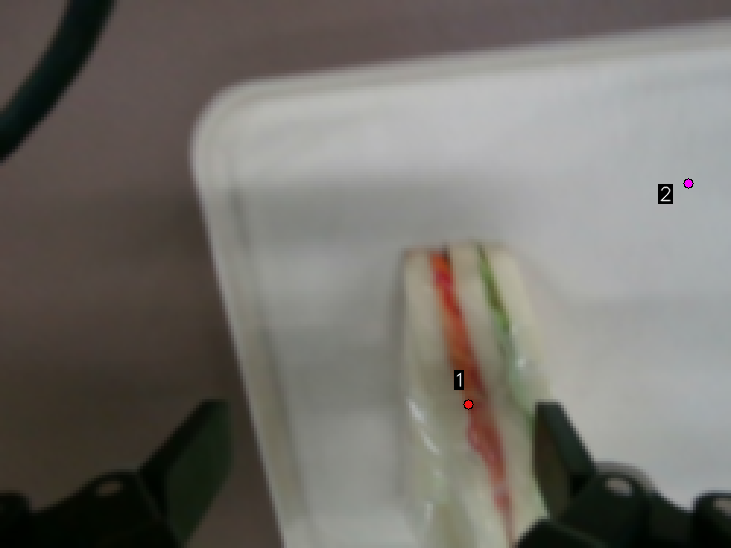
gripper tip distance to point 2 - 16 cm
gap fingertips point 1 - 4 cm
